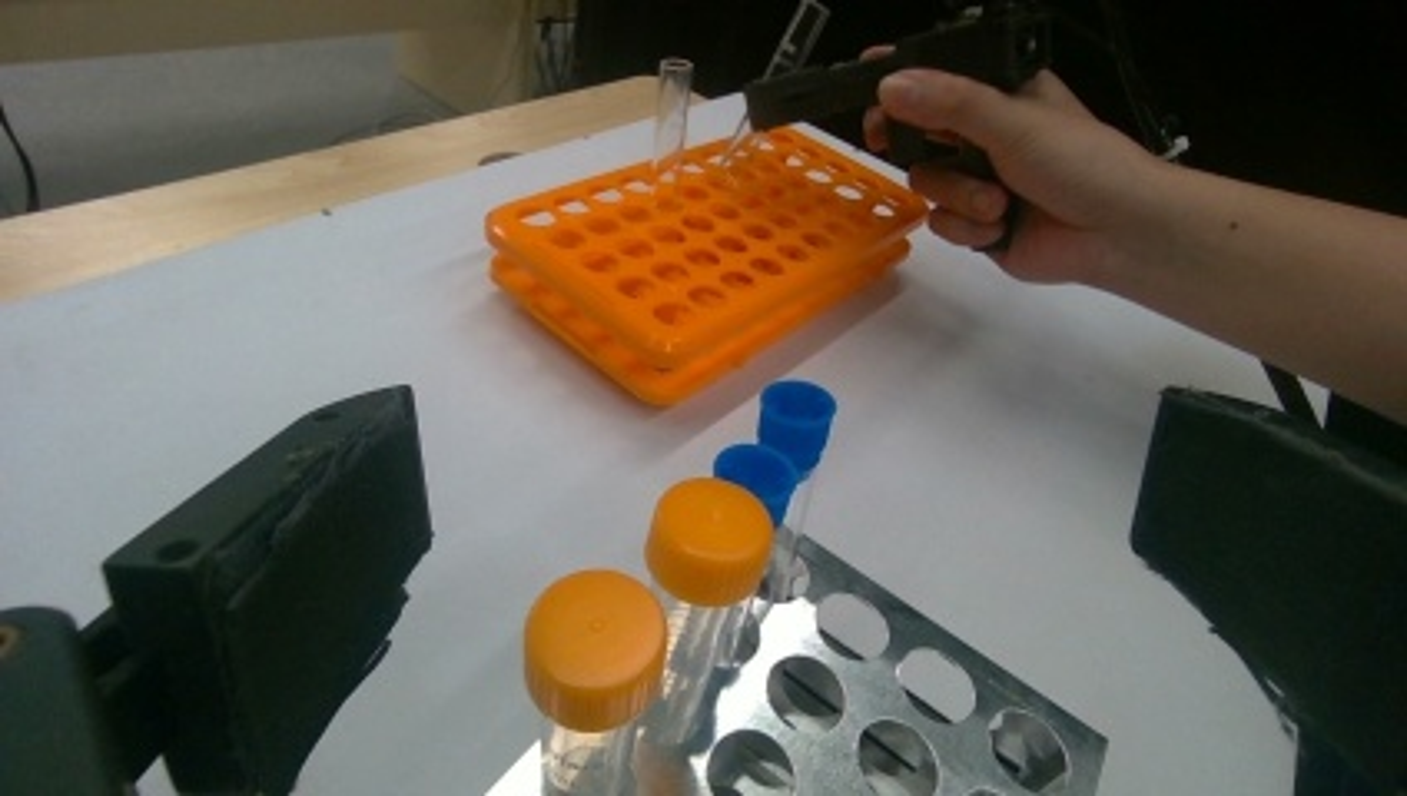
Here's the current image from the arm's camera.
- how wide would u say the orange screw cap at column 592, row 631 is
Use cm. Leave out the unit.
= 1.9
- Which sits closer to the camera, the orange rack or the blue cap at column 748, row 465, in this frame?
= blue cap
